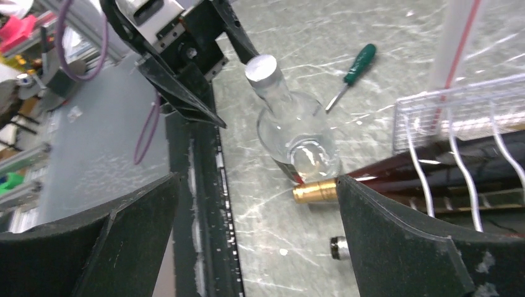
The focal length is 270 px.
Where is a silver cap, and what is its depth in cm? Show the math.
Location: (263, 73)
Edge pixels: (247, 78), (277, 64)
Apparent span = √((277 − 247)² + (78 − 64)²) = 33 px
True span ≈ 3.1 cm
Depth = focal length × true span / apparent span = 270 × 3.1 / 33 = 25.4 cm
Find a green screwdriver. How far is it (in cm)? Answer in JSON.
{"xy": [365, 57], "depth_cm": 48.2}
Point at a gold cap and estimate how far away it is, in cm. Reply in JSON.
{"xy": [312, 192], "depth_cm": 38.4}
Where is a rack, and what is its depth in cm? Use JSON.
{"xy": [493, 111], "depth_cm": 28.0}
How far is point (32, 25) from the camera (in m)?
1.178
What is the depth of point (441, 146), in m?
0.327
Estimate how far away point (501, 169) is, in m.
0.292
